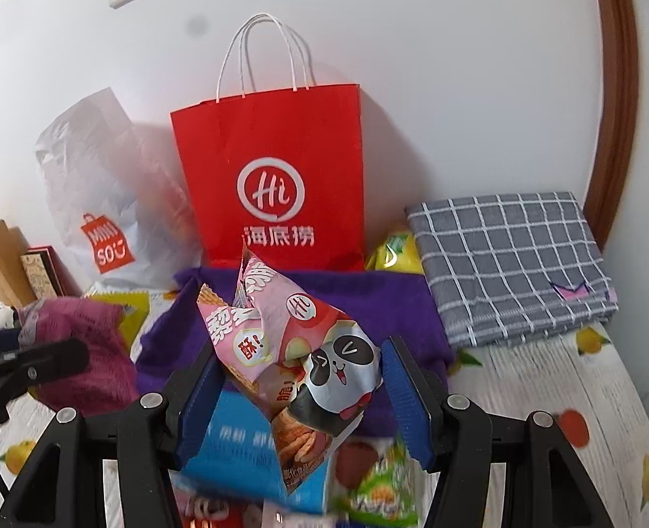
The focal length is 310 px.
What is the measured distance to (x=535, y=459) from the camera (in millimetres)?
49

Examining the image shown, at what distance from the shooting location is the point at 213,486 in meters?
0.178

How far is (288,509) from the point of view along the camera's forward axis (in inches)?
6.87

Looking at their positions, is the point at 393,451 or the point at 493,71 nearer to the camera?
the point at 393,451

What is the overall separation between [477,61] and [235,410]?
1.689ft

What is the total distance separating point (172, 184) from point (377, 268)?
0.331 meters

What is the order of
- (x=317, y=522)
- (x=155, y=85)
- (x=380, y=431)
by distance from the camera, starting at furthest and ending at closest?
(x=155, y=85) → (x=380, y=431) → (x=317, y=522)

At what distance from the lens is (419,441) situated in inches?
2.69

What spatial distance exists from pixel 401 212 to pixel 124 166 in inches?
16.45

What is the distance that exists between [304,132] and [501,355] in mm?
348

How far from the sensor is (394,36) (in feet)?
1.062

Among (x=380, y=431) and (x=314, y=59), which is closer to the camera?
(x=380, y=431)

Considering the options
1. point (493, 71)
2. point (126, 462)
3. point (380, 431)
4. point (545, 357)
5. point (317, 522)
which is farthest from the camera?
point (493, 71)

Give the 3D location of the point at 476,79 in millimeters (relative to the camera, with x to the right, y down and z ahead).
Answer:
(224, -264, 347)

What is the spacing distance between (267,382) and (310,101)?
0.974 feet

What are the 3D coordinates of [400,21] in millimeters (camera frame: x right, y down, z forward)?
(108, -324, 309)

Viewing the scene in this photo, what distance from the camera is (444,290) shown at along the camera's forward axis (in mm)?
354

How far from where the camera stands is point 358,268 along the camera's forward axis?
0.420m

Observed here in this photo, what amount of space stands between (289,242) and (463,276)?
0.232 meters

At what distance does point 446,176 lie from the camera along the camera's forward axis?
0.441 metres

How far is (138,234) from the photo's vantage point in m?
0.367

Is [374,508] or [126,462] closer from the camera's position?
[126,462]

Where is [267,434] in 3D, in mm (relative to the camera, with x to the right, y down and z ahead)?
(-42, 130, 205)
